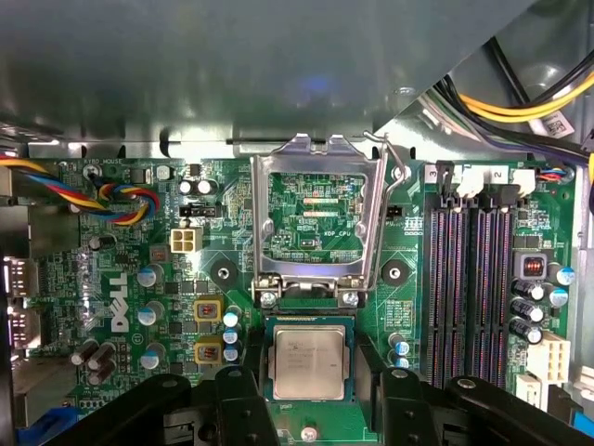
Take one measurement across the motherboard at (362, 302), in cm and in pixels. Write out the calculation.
Actual span ≈ 23.8 cm
Opposite edges: (21, 299), (566, 304)
Span in the image = √((566 − 21)² + (304 − 299)²) = 545 px
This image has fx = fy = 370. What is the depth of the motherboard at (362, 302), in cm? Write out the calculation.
Distance from the camera = focal length × actual span / span in the image = 370 × 23.8 / 545 = 16.2 cm
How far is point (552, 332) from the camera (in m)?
0.165
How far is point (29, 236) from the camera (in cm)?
12.8
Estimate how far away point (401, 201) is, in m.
0.160
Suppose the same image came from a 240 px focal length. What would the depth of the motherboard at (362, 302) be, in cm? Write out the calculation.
Distance from the camera = focal length × actual span / span in the image = 240 × 23.8 / 545 = 10.5 cm
